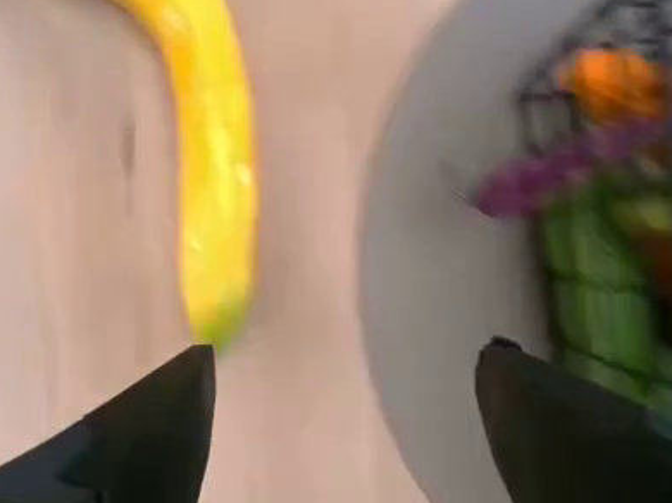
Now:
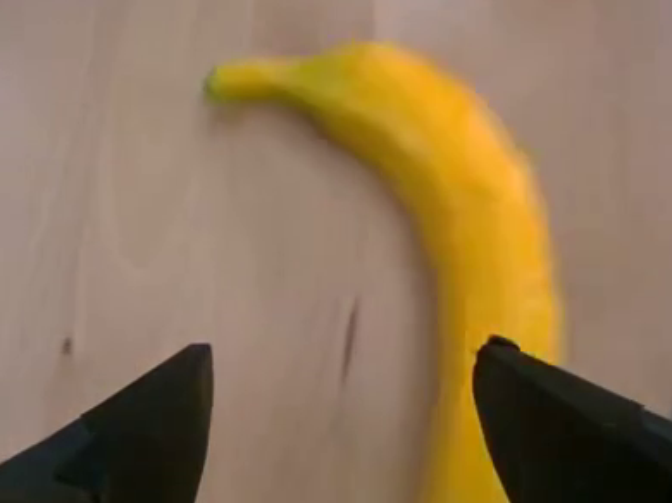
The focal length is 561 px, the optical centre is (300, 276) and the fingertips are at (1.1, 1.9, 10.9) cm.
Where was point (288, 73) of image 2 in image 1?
out of view
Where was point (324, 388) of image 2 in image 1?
[116, 192]
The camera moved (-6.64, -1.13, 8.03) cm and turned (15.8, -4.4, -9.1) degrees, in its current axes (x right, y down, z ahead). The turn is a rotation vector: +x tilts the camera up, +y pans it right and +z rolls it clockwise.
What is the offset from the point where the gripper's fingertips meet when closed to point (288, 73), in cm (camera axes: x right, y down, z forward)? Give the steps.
In image 1: out of view, so can't triangulate
Estimated depth ≈ 19.0 cm
Right of the camera = (x − centre x) × depth ÷ focal length = (288 − 300) × 19.0 ÷ 561 = -0.4 cm
Down from the camera = (y − centre y) × depth ÷ focal length = (73 − 276) × 19.0 ÷ 561 = -6.9 cm
Offset = (right, down, depth) − fingertips = (-0.4, -6.9, 19.0) − (1.1, 1.9, 10.9) = (-1.5, -8.8, 8.1) cm
Would closing now pinch that exact spot? no
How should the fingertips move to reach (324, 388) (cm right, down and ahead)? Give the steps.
In image 1: (116, 192)
Lens distortion: small
With the camera's turn undone = (116, 192) rotated by (-15.8, 4.4, 9.1) degrees = (167, 323)
Shift in x = 167 − 324 = -157 px
Pixels from centre = 167 − 300 = -133 px
Depth = (focal length × move right − pixels from centre × move ahead) ÷ shift = (561 × (-6.64) − (-133) × 8.03) ÷ (-157) = (-3725.04 − (-1067.99)) ÷ (-157) = -2657.05 ÷ (-157) = 16.9 cm
Right of the camera = (x − centre x) × depth ÷ focal length = (324 − 300) × 16.9 ÷ 561 = 0.7 cm
Down from the camera = (y − centre y) × depth ÷ focal length = (388 − 276) × 16.9 ÷ 561 = 3.4 cm
Offset = (right, down, depth) − fingertips = (0.7, 3.4, 16.9) − (1.1, 1.9, 10.9) = (-0.4, 1.5, 6.0) cm
Would closing now pinch that exact spot? no
